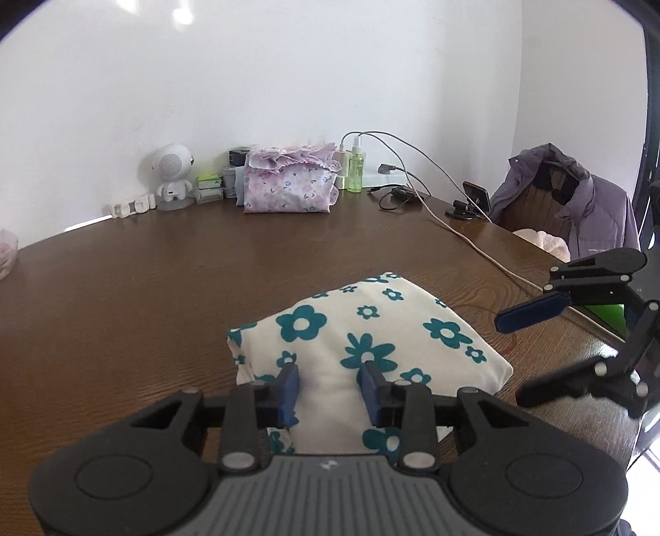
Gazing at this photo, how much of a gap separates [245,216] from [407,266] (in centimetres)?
28.9

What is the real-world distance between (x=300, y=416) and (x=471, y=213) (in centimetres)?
57.8

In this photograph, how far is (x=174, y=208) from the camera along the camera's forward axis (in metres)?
0.541

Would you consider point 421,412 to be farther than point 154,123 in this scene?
No

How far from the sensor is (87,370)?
19.9 cm

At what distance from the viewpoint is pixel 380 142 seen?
0.771m

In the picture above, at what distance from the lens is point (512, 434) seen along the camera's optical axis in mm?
60

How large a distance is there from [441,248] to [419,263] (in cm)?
7.6

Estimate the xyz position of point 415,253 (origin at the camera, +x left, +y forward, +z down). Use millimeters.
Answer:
(-118, 410, -62)

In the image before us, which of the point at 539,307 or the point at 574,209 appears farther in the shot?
the point at 574,209

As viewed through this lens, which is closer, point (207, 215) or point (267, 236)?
point (267, 236)

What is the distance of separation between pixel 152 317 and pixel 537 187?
41.89 inches

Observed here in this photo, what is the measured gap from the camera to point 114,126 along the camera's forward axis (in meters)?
0.442

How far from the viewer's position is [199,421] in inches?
3.12

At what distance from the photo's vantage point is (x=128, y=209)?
0.514m

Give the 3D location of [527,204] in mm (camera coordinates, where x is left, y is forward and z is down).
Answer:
(-640, 814, -305)

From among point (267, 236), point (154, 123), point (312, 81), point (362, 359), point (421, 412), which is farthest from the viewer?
point (312, 81)

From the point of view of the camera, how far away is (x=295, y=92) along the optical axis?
0.599 metres

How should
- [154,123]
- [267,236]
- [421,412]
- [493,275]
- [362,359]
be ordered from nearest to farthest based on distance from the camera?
[421,412]
[362,359]
[493,275]
[267,236]
[154,123]

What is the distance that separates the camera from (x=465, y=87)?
79.7 centimetres

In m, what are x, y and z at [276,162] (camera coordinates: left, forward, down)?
(0.087, 0.463, -0.222)

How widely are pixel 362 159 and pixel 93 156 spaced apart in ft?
1.951

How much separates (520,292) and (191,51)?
74.2cm
